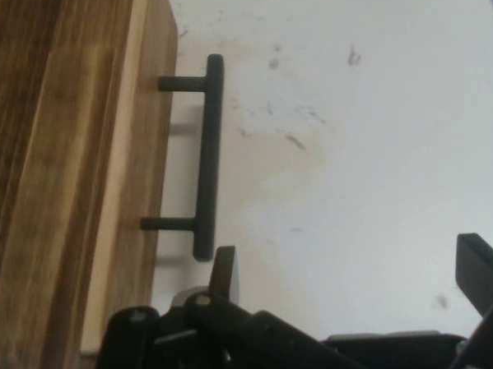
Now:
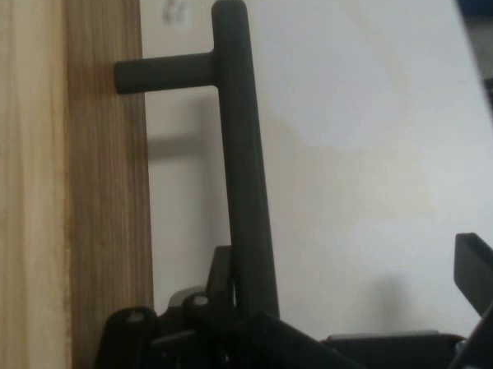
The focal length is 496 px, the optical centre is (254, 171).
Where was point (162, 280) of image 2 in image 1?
[344, 190]
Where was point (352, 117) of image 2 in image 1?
[456, 117]
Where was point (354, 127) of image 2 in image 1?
[457, 123]
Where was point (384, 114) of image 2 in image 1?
[475, 117]
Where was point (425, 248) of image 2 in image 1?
out of view
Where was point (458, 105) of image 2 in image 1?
out of view
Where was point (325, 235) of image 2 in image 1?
[438, 177]
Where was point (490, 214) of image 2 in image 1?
out of view
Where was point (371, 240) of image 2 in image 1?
[465, 182]
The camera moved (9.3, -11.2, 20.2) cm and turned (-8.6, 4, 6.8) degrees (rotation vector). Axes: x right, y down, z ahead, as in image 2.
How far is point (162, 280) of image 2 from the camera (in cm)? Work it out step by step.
Same point in image 1: (344, 190)
Lens distortion: small
Without the rotation = (344, 190) rotated by (8.6, -4, -6.8) degrees = (306, 107)
Parallax in y = 107 - 280 = -173 px
Pixels from centre = 107 - 171 = -64 px
Depth = (focal length * move down - pixels from centre * move ahead) / parallax = (496 * (-11.2) - (-64) * 20.2) / (-173) = (-5555.2 - (-1292.8)) / (-173) = -4262.4 / (-173) = 24.6 cm
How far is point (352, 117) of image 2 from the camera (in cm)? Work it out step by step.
Same point in image 1: (456, 117)
Lens distortion: small
Without the rotation = (456, 117) rotated by (8.6, -4, -6.8) degrees = (410, 20)
Parallax in y = 20 - 117 = -97 px
Pixels from centre = 20 - 171 = -151 px
Depth = (focal length * move down - pixels from centre * move ahead) / parallax = (496 * (-11.2) - (-151) * 20.2) / (-97) = (-5555.2 - (-3050.2)) / (-97) = -2505 / (-97) = 25.8 cm
